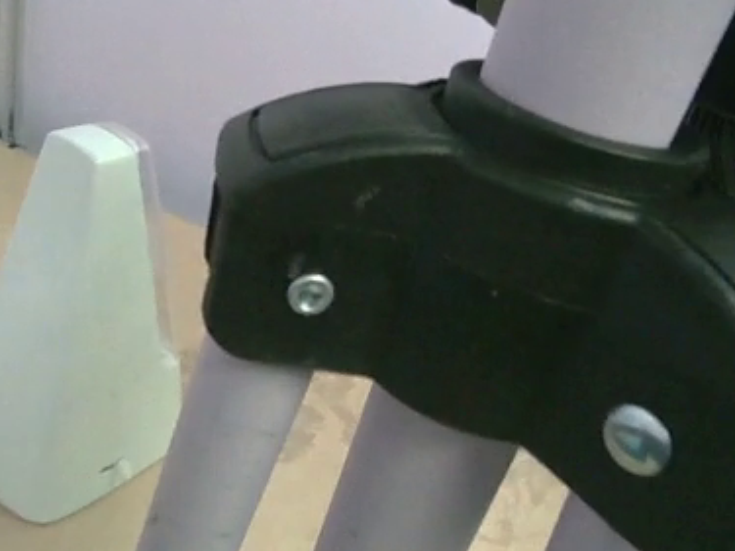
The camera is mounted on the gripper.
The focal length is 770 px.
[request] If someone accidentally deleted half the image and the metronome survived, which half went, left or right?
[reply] right
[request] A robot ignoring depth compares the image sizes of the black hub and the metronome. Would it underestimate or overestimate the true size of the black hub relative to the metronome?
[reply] overestimate
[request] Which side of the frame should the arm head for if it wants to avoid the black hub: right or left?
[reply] left
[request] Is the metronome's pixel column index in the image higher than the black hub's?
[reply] no
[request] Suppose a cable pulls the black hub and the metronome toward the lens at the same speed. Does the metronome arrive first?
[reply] no
